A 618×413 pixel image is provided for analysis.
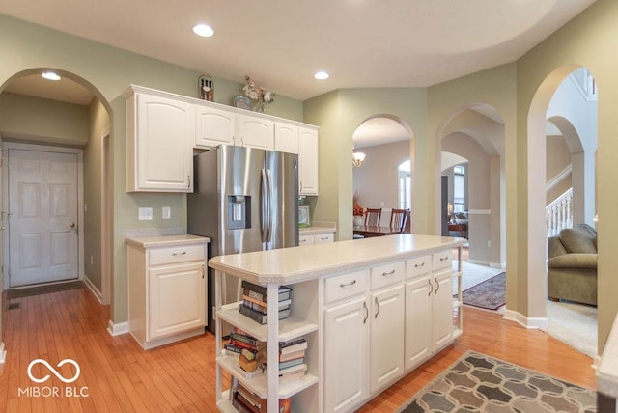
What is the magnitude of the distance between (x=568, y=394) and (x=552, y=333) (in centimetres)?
117

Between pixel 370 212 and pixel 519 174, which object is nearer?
pixel 519 174

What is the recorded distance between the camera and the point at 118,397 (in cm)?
209

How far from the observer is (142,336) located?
110 inches

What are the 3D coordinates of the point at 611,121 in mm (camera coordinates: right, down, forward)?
(2125, -600, 2312)

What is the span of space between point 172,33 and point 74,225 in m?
3.55

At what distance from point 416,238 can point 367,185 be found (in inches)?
231

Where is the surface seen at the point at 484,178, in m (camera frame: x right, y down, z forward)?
(3.32, -0.54, 6.25)

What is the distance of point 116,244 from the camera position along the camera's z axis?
121 inches

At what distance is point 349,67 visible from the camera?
353 centimetres

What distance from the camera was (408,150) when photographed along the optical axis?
777 cm

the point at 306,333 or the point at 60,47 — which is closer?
the point at 306,333

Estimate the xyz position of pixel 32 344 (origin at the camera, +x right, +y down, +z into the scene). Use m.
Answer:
(-2.38, 1.19, 2.84)

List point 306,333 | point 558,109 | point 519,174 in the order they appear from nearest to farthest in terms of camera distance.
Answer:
point 306,333, point 519,174, point 558,109

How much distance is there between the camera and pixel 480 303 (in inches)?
156

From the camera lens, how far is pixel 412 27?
2744 millimetres

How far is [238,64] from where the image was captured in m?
3.43

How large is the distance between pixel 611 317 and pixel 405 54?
8.97 feet

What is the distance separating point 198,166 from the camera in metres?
3.26

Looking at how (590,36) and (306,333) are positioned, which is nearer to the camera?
(306,333)

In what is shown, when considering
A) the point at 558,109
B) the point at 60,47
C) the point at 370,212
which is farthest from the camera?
the point at 370,212

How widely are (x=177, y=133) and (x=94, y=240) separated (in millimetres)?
2395

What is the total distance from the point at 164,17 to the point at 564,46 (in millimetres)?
3258
